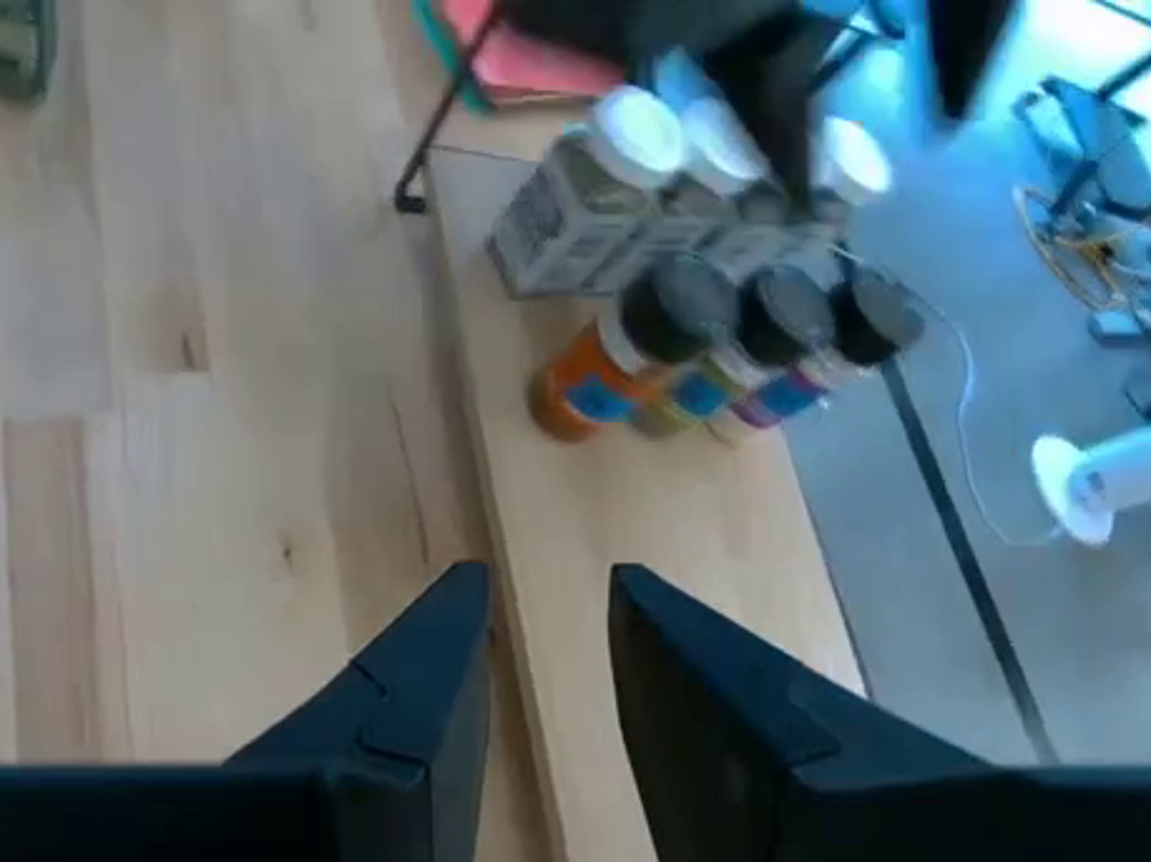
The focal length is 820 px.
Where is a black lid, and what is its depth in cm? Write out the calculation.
Pixel: (790, 325)
Edges: (759, 275), (801, 355)
Apparent span = √((801 - 759)² + (355 - 275)²) = 90 px
Physical span ≈ 3.8 cm
Distance = focal length · physical span / apparent span = 820 · 3.8 / 90 = 34.6 cm
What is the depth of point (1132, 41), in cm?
309.1
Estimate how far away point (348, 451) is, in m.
0.398
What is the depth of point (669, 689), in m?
0.080
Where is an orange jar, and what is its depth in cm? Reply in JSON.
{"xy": [659, 327], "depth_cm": 31.7}
